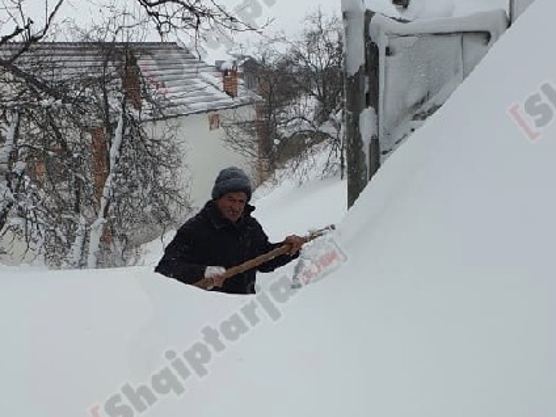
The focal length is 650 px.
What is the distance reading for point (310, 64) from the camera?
31.3m

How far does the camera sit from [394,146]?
4.64 metres

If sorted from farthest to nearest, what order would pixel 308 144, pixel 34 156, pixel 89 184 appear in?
pixel 308 144 → pixel 89 184 → pixel 34 156

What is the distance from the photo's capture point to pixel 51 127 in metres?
7.99

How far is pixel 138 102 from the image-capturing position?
11970 millimetres

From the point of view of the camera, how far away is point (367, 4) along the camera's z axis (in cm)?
606

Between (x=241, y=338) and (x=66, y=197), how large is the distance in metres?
9.75

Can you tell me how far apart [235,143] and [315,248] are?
80.7 feet

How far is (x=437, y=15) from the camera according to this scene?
6.61m

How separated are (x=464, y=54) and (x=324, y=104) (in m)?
25.5

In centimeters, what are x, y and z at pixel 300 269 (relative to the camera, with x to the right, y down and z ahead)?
(9, 25, 269)

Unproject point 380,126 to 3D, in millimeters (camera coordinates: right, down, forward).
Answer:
(720, -575, 4660)

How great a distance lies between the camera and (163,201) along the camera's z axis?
40.3 feet

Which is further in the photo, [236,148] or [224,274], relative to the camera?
[236,148]

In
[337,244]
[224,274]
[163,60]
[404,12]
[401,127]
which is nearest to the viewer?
[337,244]

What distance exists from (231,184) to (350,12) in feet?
6.01

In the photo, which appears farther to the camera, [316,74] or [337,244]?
[316,74]

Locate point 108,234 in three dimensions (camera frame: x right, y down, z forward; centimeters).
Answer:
(-322, 48, 1221)

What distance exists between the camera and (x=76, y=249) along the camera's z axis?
10469mm

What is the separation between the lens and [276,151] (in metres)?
30.5

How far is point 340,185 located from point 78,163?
46.7 feet

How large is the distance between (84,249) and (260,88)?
2380cm

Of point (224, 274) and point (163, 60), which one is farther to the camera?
point (163, 60)
